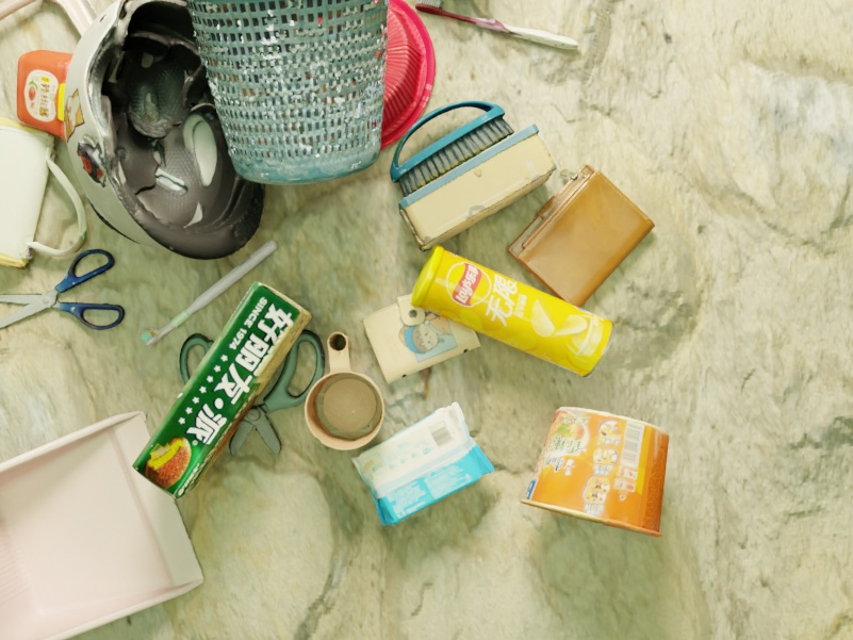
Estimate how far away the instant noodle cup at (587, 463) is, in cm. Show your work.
Opposite edges: (540, 452), (664, 483)
True size parallel to the image plane ≈ 13.6 cm
Apparent size = sqrt((664 - 540)^2 + (483 - 452)^2) = 128 px
Focal length ≈ 980 px
Distance = focal length * true size / apparent size = 980 * 13.6 / 128 = 104.1 cm
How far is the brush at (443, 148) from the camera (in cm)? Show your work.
Opposite edges: (390, 175), (503, 108)
True size parallel to the image plane ≈ 14.4 cm
Apparent size = sqrt((503 - 390)^2 + (175 - 108)^2) = 131 px
Distance = focal length * true size / apparent size = 980 * 14.4 / 131 = 107.7 cm
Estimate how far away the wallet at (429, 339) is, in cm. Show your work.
Opposite edges: (381, 370), (474, 331)
True size parallel to the image plane ≈ 11.5 cm
Apparent size = sqrt((474 - 381)^2 + (370 - 331)^2) = 101 px
Distance = focal length * true size / apparent size = 980 * 11.5 / 101 = 111.6 cm
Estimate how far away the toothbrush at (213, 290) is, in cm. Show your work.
Opposite edges: (143, 342), (276, 245)
True size parallel to the image plane ≈ 18.8 cm
Apparent size = sqrt((276 - 143)^2 + (342 - 245)^2) = 165 px
Distance = focal length * true size / apparent size = 980 * 18.8 / 165 = 111.7 cm
